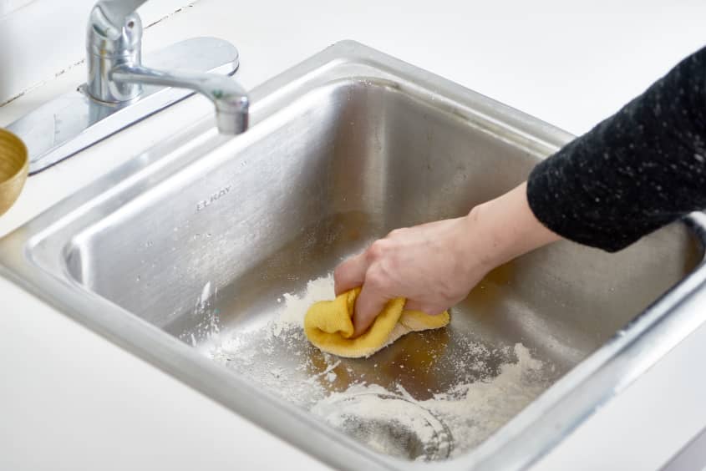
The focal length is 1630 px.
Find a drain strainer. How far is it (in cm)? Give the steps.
Location: (388, 424)
Endpoints: (317, 404), (452, 444)
Span in the image = √((452 − 317)² + (444 − 404)²) = 141 px
Real span ≈ 13.1 cm
Distance from the camera = focal length × real span / span in the image = 1630 × 13.1 / 141 = 151.4 cm
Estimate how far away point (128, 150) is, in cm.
151.1
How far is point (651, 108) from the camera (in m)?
1.270
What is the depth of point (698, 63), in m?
1.248
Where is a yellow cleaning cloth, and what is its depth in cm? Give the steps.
Location: (378, 336)
Endpoints: (304, 328), (448, 321)
Span in the image = √((448 − 304)² + (328 − 321)²) = 144 px
Real span ≈ 13.9 cm
Distance from the camera = focal length × real span / span in the image = 1630 × 13.9 / 144 = 157.3 cm
